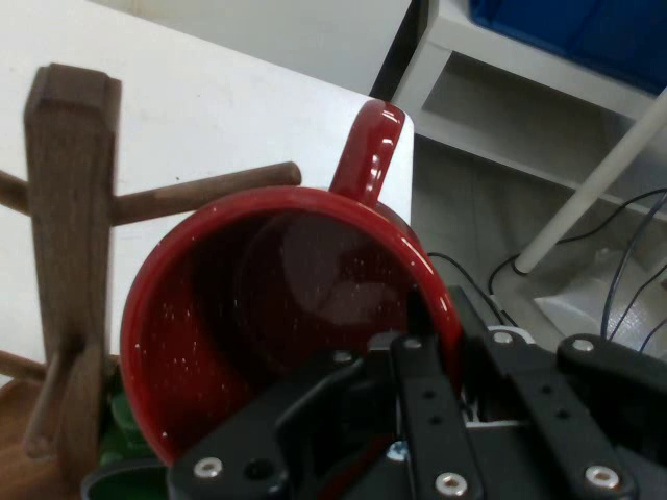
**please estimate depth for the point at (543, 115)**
It's about 54.2 in away.

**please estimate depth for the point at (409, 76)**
It's about 44.3 in away.

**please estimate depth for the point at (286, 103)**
It's about 25.8 in away.

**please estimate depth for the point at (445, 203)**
It's about 56.3 in away.

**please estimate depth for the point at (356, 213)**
It's about 6.5 in away.

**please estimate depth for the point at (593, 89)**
It's about 43.6 in away.

